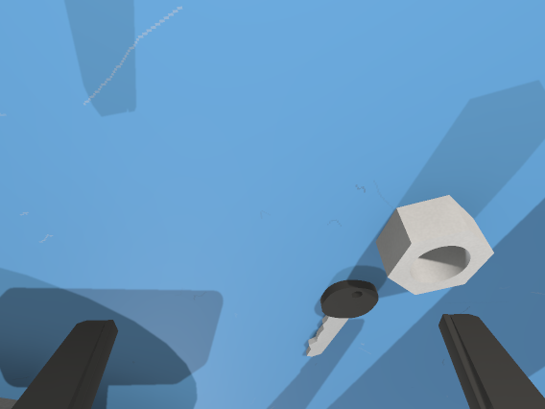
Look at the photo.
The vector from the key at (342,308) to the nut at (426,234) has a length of 0.051 m.
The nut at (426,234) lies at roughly 0.102 m from the camera.
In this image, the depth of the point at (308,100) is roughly 0.086 m.
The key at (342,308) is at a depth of 0.141 m.
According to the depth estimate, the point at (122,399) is 0.191 m from the camera.
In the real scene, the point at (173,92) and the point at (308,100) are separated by 0.029 m, point to point.
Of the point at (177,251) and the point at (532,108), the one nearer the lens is the point at (532,108).
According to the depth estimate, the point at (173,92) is 0.083 m from the camera.
